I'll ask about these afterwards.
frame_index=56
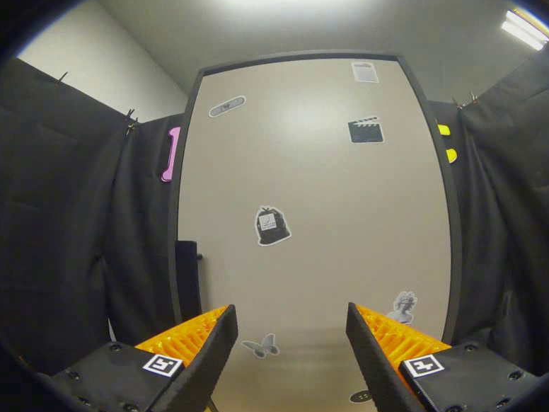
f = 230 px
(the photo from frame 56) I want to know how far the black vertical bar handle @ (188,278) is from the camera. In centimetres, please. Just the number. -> 25.6
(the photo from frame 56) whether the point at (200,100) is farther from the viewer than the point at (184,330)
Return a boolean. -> True
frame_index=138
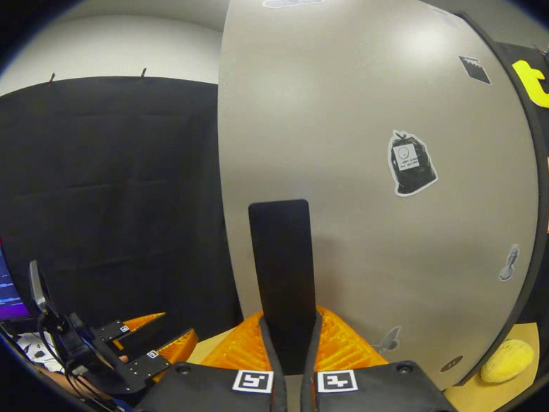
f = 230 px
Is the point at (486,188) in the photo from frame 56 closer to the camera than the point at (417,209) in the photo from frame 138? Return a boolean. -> False
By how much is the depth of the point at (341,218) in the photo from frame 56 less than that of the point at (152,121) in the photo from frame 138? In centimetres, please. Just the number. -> 76.4
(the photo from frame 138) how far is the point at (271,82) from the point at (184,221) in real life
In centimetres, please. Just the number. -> 108.5
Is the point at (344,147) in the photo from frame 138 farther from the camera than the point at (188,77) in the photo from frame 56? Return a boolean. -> False
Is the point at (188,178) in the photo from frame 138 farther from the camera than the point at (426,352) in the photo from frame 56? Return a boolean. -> True
